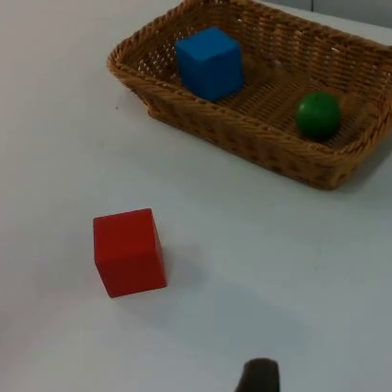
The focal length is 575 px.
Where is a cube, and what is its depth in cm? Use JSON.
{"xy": [129, 253], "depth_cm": 43.4}
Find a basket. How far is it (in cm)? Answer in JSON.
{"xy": [239, 132], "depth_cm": 52.6}
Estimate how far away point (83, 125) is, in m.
0.628
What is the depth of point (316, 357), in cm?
42.9
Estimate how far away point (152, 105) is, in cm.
60.4
